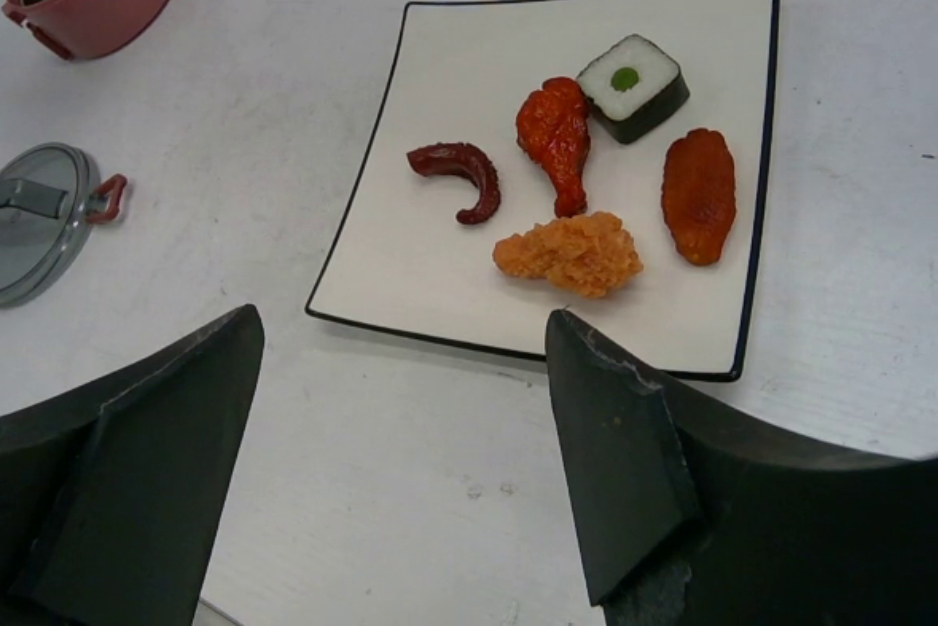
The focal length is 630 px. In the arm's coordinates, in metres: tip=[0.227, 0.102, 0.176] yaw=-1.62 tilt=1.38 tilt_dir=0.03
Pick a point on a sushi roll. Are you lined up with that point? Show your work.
Sushi roll: pixel (636, 88)
Where the gripper would land if lowered vertically: (557, 443)
Gap right in the picture ~ 0.061 m
Gap up in the picture ~ 0.158 m
Picture right, in the arm's axes = (cos(yaw), sin(yaw)) = (cos(-1.62), sin(-1.62)) = (-0.049, -0.999)
Picture up, in the arm's axes = (-sin(yaw), cos(yaw)) = (0.999, -0.049)
Move = gap right * picture right + gap up * picture up = 0.061 * (-0.049, -0.999) + 0.158 * (0.999, -0.049) = (0.155, -0.069) m
New position = tip + move = (0.227, 0.102) + (0.155, -0.069) = (0.382, 0.033) m
Distance to move = sqrt(0.155**2 + (-0.069)**2) = 0.170 m
Lined up (within 0.02 m)? 0.170 >= 0.02, so no
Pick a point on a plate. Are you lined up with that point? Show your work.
Plate: pixel (408, 271)
Where the gripper would land if lowered vertically: (557, 443)
Gap right in the picture ~ -0.070 m
Gap up in the picture ~ 0.093 m
Picture right, in the arm's axes = (cos(yaw), sin(yaw)) = (cos(-1.62), sin(-1.62)) = (-0.049, -0.999)
Picture up, in the arm's axes = (-sin(yaw), cos(yaw)) = (0.999, -0.049)
Move = gap right * picture right + gap up * picture up = -0.070 * (-0.049, -0.999) + 0.093 * (0.999, -0.049) = (0.096, 0.065) m
New position = tip + move = (0.227, 0.102) + (0.096, 0.065) = (0.323, 0.167) m
Distance to move = sqrt(0.096**2 + 0.065**2) = 0.116 m
Lined up (within 0.02 m)? 0.116 >= 0.02, so no
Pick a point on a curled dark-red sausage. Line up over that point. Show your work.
Curled dark-red sausage: pixel (462, 160)
Where the gripper would land if lowered vertically: (557, 443)
Gap right in the picture ~ -0.033 m
Gap up in the picture ~ 0.148 m
Picture right, in the arm's axes = (cos(yaw), sin(yaw)) = (cos(-1.62), sin(-1.62)) = (-0.049, -0.999)
Picture up, in the arm's axes = (-sin(yaw), cos(yaw)) = (0.999, -0.049)
Move = gap right * picture right + gap up * picture up = -0.033 * (-0.049, -0.999) + 0.148 * (0.999, -0.049) = (0.149, 0.026) m
New position = tip + move = (0.227, 0.102) + (0.149, 0.026) = (0.376, 0.128) m
Distance to move = sqrt(0.149**2 + 0.026**2) = 0.151 m
Lined up before the move (within 0.02 m)? 0.151 >= 0.02, so no
